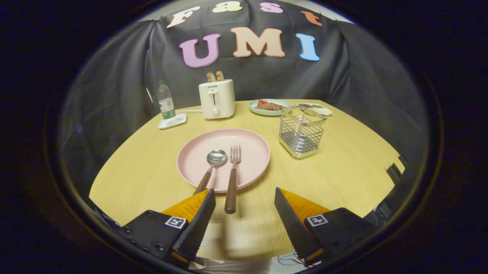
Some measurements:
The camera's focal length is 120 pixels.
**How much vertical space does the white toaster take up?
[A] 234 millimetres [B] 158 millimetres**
B

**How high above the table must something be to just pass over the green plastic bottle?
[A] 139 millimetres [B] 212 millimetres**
B

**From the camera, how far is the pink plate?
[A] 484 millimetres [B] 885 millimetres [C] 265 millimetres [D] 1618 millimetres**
C

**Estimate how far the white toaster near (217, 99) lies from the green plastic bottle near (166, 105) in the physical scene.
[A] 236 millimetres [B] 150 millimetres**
A

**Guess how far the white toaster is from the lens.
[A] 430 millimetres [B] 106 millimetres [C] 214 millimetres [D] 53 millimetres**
A

